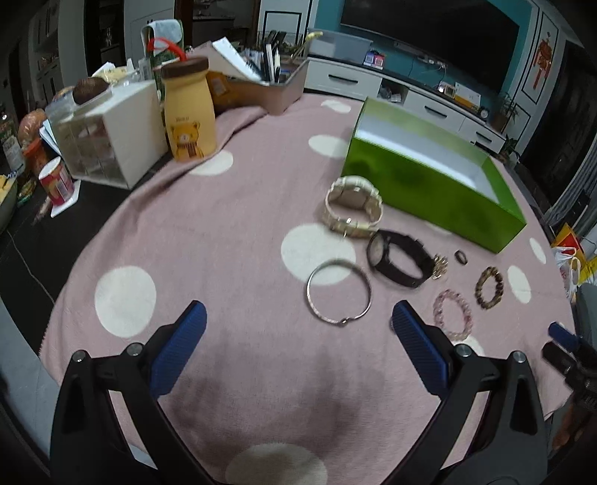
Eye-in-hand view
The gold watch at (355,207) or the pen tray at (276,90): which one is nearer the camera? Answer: the gold watch
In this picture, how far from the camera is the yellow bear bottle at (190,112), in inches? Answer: 9.1 inches
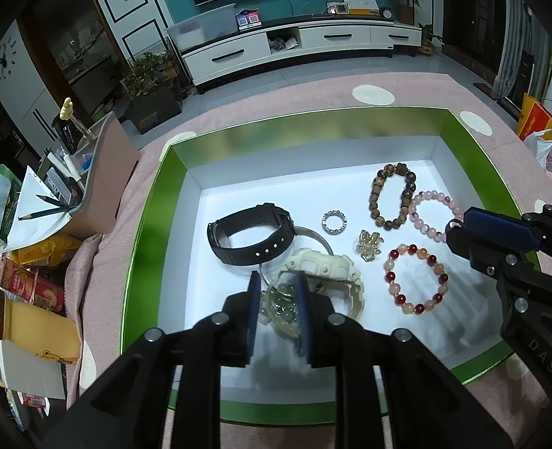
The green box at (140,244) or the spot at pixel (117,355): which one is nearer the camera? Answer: the green box at (140,244)
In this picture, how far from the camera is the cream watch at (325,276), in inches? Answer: 5.4 inches
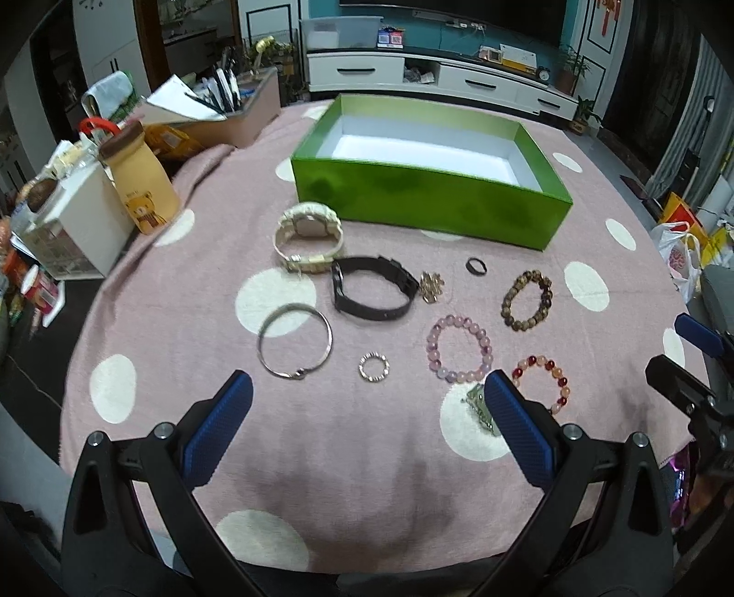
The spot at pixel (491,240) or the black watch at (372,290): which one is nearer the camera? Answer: the black watch at (372,290)
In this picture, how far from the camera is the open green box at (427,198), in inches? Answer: 9.8 inches
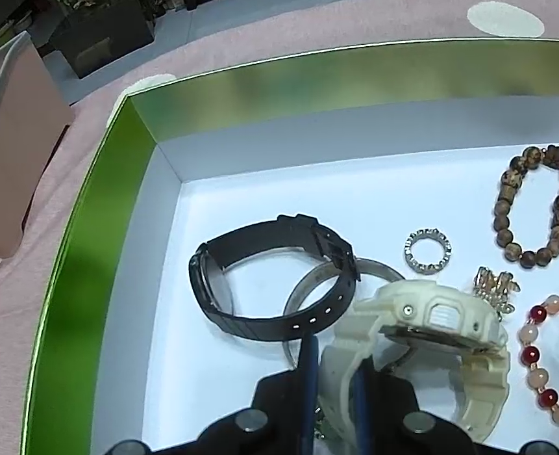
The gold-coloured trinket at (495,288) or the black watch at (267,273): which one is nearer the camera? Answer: the gold-coloured trinket
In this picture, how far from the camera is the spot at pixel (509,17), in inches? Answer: 11.0 inches
